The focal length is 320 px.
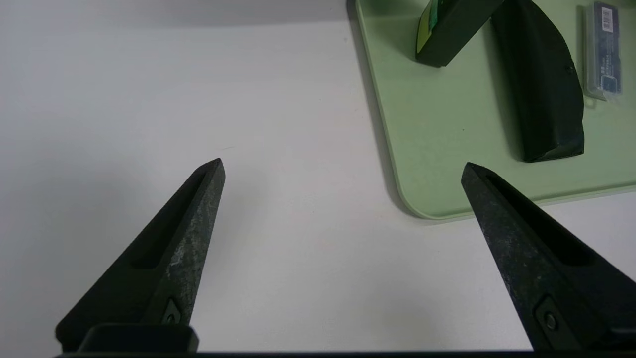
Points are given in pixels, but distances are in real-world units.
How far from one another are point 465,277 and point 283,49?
0.277m

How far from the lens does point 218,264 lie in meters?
0.259

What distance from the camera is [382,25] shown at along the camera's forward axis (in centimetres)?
34.4

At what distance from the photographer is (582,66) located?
36.8 cm

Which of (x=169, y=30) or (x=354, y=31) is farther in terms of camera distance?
(x=354, y=31)

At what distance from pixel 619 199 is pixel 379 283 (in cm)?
27.6

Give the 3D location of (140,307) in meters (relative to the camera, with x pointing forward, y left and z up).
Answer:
(0.063, 0.035, -0.025)

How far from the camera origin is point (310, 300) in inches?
10.33

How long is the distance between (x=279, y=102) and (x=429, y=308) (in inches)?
9.00

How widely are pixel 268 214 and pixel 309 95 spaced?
0.400ft

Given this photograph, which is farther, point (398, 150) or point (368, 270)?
point (398, 150)

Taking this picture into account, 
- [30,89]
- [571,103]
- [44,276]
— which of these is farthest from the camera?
[571,103]

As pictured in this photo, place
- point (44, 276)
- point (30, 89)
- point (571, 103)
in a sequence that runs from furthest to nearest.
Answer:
point (571, 103) > point (30, 89) > point (44, 276)

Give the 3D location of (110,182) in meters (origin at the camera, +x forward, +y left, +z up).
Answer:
(0.264, 0.172, -0.001)

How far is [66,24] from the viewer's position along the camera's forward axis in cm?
29.6

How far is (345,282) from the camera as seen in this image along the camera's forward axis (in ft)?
0.886

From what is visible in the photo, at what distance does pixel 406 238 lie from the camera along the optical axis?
288 mm

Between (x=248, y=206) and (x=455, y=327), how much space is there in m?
0.206

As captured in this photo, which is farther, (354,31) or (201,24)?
(354,31)

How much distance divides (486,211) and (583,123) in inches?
13.65

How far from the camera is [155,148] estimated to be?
0.277m

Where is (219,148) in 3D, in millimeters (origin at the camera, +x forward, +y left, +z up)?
(285, 87, 29)

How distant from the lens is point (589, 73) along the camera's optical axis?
0.355 m
